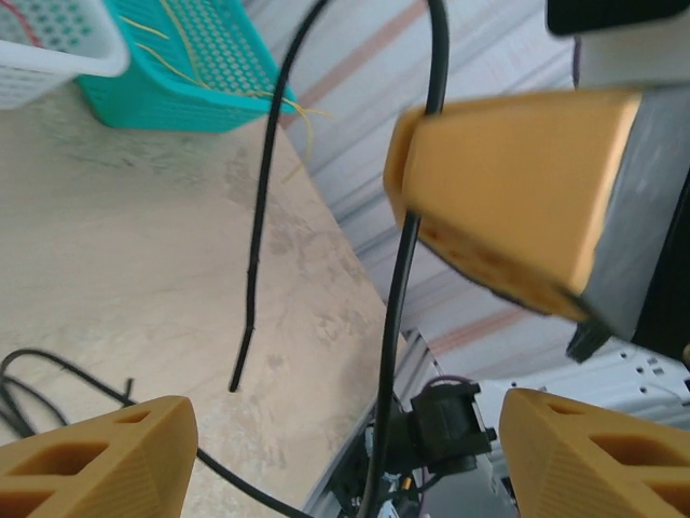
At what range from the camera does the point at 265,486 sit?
14.69 inches

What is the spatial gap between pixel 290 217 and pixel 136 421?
556 mm

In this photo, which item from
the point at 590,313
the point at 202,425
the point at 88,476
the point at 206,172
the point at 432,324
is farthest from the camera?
the point at 432,324

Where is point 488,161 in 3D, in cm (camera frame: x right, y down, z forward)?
(2.6, -1.7, 7.4)

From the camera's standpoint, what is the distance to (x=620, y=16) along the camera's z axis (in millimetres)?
121

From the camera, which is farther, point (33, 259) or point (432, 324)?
point (432, 324)

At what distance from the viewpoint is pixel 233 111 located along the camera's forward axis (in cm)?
48.4

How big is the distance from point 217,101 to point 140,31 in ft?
0.765

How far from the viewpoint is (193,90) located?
1.245 ft

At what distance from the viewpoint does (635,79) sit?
0.435 ft

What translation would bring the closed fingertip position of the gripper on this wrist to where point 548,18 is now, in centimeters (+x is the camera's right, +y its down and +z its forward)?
(6.5, -10.9, 3.7)

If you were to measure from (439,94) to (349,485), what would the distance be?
461 millimetres

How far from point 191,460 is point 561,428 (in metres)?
0.076

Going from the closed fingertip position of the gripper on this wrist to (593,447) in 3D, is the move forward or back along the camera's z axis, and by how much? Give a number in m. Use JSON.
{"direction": "back", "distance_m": 0.028}

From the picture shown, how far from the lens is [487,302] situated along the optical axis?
744mm

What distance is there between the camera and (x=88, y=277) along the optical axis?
0.332 meters

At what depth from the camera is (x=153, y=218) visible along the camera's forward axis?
41.4 centimetres

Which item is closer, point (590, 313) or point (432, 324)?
point (590, 313)

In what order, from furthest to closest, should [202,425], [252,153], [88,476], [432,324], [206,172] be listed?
[432,324], [252,153], [206,172], [202,425], [88,476]

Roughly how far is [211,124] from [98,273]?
0.252m

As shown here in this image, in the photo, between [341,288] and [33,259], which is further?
[341,288]

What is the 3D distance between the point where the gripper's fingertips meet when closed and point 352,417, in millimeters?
458

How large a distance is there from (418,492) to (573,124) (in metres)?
0.547

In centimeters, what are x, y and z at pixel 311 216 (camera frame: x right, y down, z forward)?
(-4.8, -6.4, 67.8)

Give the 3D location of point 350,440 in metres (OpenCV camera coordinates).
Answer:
(0.012, 0.218, 0.496)

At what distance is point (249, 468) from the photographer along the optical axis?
0.368 meters

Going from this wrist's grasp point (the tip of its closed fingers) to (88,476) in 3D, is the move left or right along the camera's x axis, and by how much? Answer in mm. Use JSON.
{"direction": "left", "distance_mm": 38}
